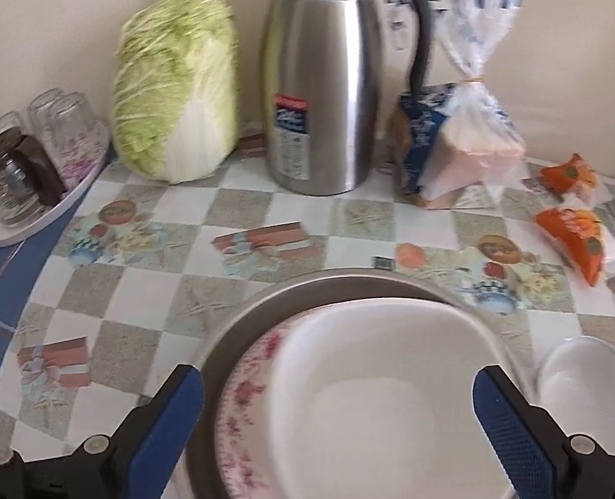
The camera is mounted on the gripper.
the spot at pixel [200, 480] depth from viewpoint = 17 centimetres
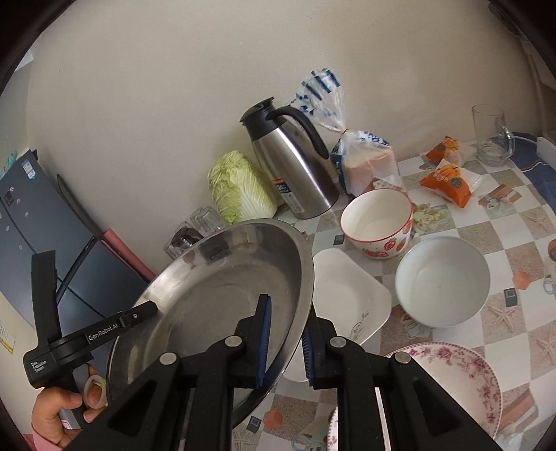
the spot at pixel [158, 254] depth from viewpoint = 120 centimetres
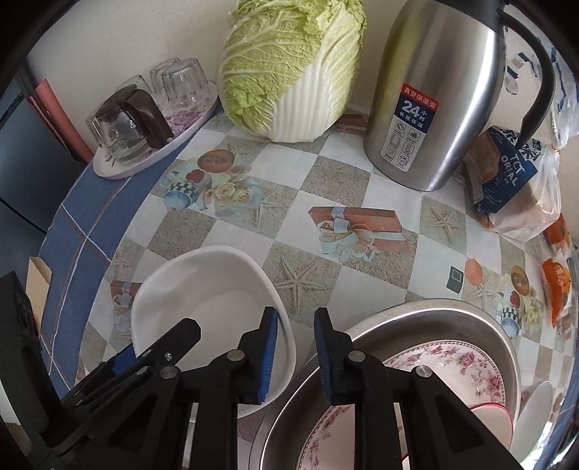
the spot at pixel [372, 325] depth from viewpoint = 12 centimetres
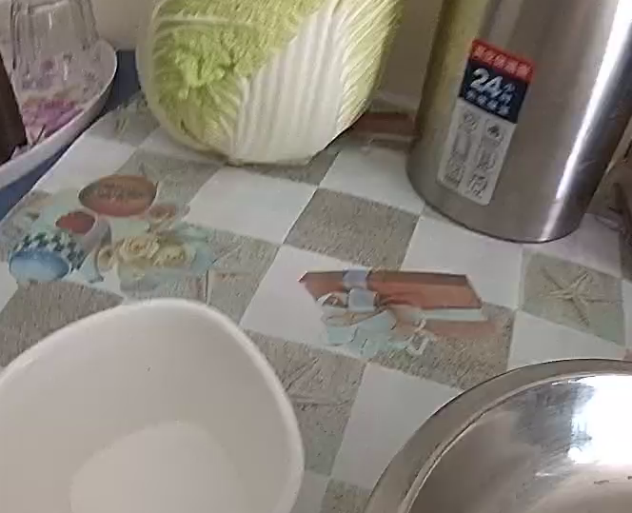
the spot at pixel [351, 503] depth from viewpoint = 22 centimetres
